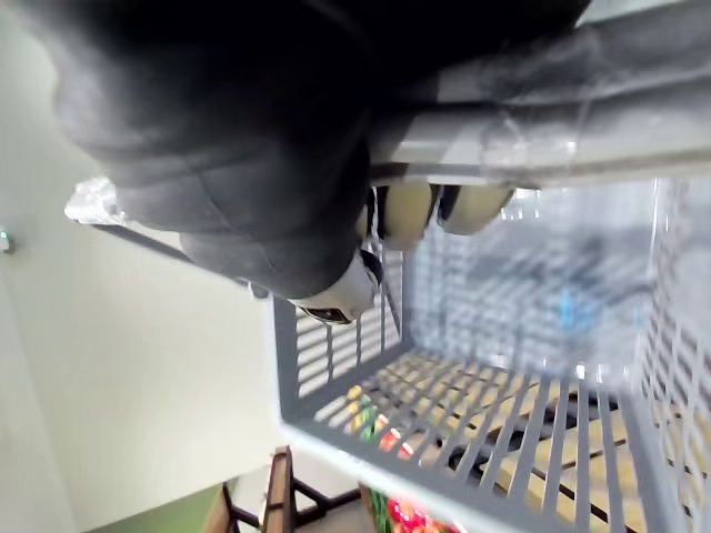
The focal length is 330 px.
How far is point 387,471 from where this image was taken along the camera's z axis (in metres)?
0.228

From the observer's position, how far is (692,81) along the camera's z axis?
5.1cm

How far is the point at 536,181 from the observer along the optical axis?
0.065 metres

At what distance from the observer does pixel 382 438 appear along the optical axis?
25.9 centimetres

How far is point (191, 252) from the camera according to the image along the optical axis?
76mm

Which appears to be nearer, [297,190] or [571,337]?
[297,190]

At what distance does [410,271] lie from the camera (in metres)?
0.369

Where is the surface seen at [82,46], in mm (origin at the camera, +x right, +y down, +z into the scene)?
(-32, -29, 40)

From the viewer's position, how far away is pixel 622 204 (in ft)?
0.834

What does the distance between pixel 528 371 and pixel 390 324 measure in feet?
0.451

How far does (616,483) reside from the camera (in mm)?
193

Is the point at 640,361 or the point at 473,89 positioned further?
the point at 640,361

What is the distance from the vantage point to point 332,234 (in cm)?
7.0

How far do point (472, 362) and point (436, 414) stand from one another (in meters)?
0.083

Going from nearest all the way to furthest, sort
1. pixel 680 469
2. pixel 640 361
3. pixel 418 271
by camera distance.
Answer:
pixel 680 469, pixel 640 361, pixel 418 271

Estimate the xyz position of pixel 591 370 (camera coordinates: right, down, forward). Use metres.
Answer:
(0.207, 0.077, 0.283)

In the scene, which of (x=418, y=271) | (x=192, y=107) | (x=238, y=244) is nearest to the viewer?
(x=192, y=107)

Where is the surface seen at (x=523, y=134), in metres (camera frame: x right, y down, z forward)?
(0.032, -0.026, 0.061)

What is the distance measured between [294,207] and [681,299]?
25.1 centimetres

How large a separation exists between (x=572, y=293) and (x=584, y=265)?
0.025 metres

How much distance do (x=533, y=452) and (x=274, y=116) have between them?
27.2 centimetres

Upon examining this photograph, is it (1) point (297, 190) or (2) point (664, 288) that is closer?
(1) point (297, 190)

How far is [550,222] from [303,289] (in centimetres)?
28.3
